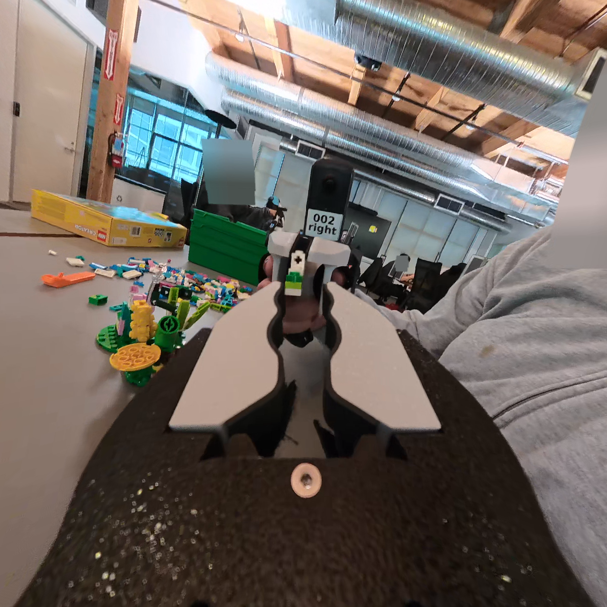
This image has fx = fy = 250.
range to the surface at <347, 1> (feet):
6.6
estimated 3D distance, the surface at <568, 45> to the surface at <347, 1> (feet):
7.3
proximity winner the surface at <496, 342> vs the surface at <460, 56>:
surface at <496, 342>
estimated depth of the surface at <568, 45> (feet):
8.0
